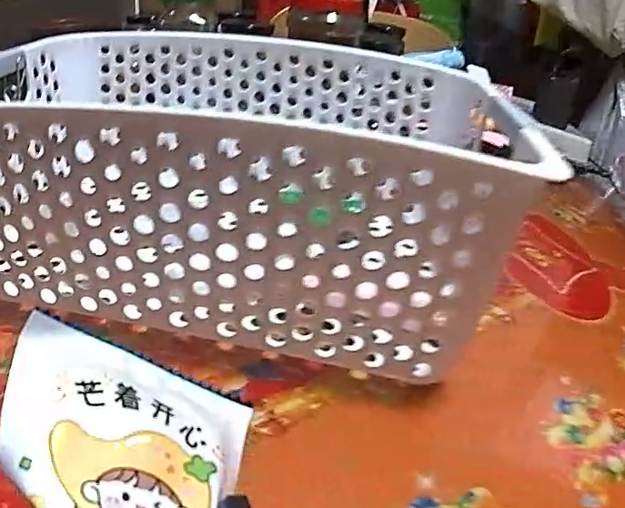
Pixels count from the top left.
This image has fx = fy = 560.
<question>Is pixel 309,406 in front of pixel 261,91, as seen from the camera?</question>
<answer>yep</answer>
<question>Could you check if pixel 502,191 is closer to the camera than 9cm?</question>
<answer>nope</answer>
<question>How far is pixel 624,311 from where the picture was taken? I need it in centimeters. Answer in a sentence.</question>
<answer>From the lens, pixel 624,311 is about 39cm away.</answer>
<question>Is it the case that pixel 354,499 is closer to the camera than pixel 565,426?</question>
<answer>yep</answer>
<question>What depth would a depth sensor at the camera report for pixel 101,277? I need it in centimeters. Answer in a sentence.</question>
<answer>The depth at pixel 101,277 is 24cm.</answer>
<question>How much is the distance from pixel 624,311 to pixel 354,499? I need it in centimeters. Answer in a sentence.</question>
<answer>The vector from pixel 624,311 to pixel 354,499 has a length of 30cm.</answer>
